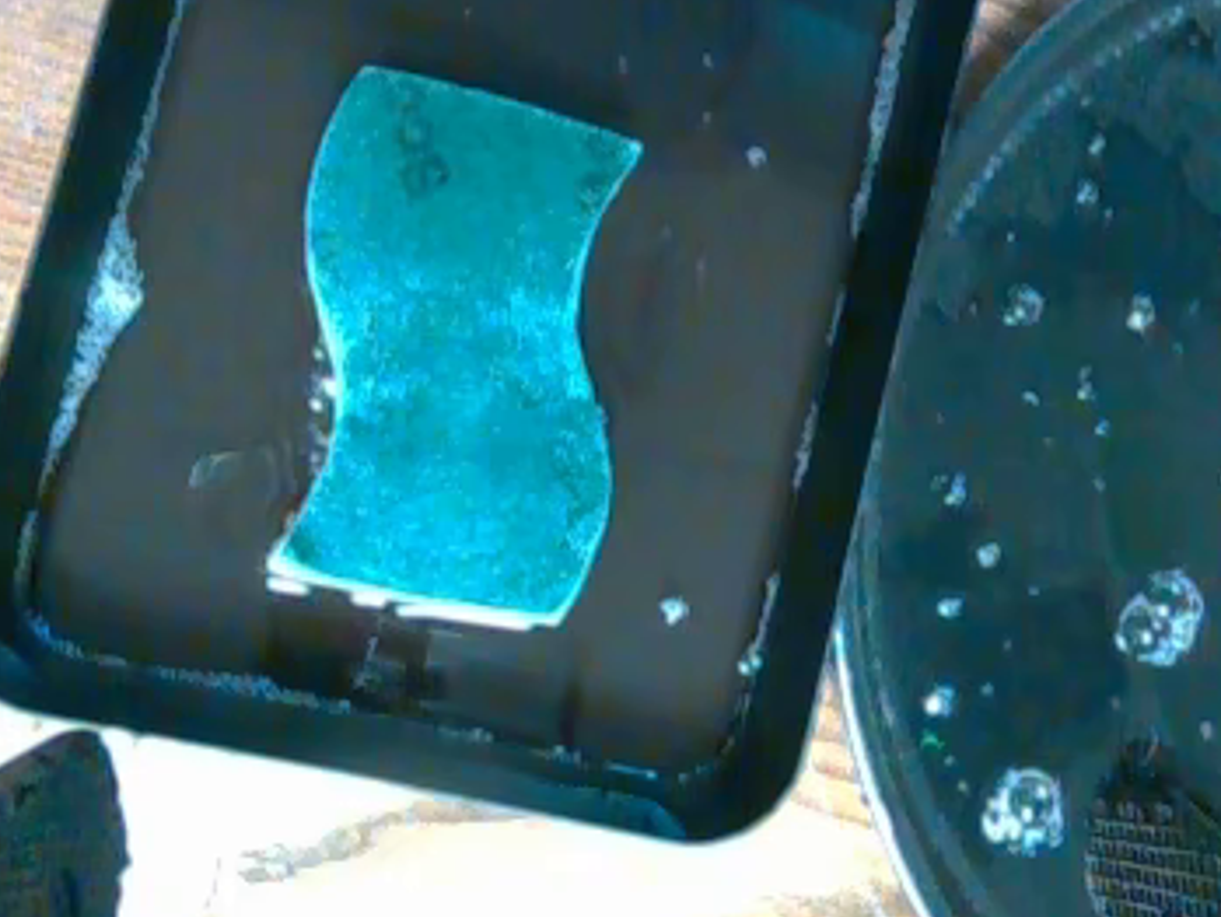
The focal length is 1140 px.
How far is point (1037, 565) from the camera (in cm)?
30.5
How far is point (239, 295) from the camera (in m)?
0.271
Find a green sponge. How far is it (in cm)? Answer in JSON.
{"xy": [449, 523], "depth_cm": 27.5}
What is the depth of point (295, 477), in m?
0.273
